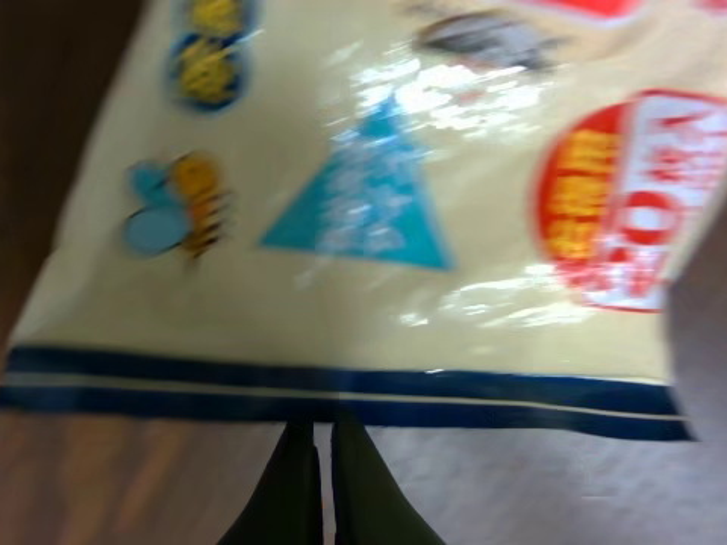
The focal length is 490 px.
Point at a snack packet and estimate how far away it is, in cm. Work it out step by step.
Position in the image: (406, 227)
Edge pixels: (75, 191), (707, 220)
Size in pixels = sqrt((707 - 75)**2 + (220 - 191)**2) = 633 px
True size ~ 14.6 cm
Depth = focal length * true size / size in pixels = 490 * 14.6 / 633 = 11.3 cm
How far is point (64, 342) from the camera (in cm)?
12.1
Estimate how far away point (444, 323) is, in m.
0.12
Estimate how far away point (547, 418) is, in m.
0.12
